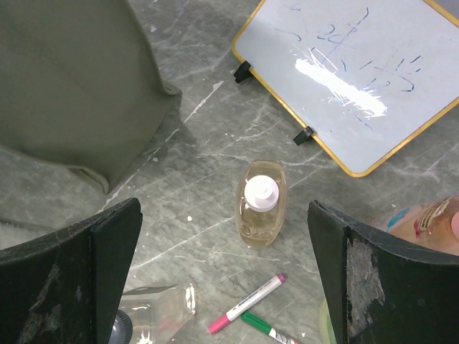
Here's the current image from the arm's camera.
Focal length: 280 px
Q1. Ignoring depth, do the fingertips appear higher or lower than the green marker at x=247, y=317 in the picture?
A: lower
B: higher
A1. B: higher

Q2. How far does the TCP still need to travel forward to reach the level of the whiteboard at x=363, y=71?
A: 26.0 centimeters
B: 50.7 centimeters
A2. A: 26.0 centimeters

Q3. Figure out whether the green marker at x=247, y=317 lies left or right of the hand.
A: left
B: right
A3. B: right

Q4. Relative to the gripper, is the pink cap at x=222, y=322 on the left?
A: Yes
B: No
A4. A: Yes

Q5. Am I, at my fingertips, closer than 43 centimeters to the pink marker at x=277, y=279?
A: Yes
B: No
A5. A: Yes

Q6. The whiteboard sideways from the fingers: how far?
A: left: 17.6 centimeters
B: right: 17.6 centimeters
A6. B: right: 17.6 centimeters

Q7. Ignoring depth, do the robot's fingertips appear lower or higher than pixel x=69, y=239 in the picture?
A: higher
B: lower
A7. A: higher

